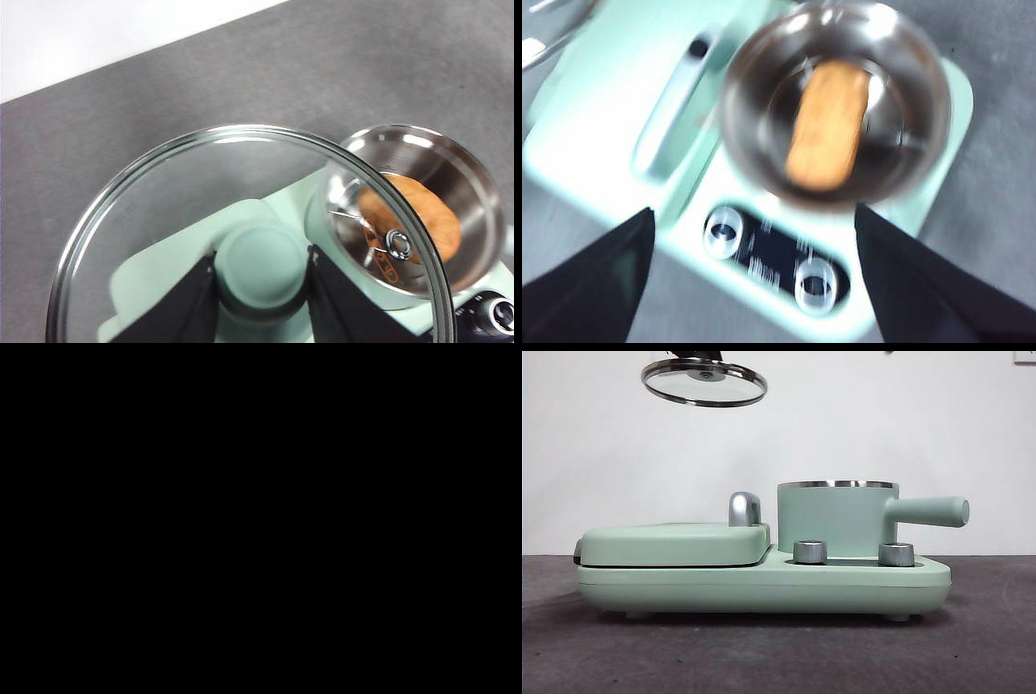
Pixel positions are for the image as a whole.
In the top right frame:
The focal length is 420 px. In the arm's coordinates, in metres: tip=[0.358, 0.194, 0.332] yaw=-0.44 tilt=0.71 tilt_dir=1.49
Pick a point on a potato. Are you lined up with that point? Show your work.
Potato: at (828, 124)
Where the gripper would land if it went straight down: (837, 235)
Error right in the picture ≈ 0.006 m (measured parallel to the ground, though from here the point appears left of the landing spot)
Error up in the picture ≈ 0.069 m
Picture right, in the arm's axes = (cos(yaw), sin(yaw)) = (cos(-0.44), sin(-0.44)) = (0.905, -0.426)
Picture up, in the arm's axes = (-sin(yaw), cos(yaw)) = (0.426, 0.905)
Move = error right × picture right + error up × picture up = 0.006 × (0.905, -0.426) + 0.069 × (0.426, 0.905) = (0.035, 0.060) m
New position = tip + move = (0.358, 0.194) + (0.035, 0.060) = (0.393, 0.254) m
Length of the move = √(0.035² + 0.060²) = 0.069 m
Lined up (within 0.02 m)? 0.069 ≥ 0.02, so no
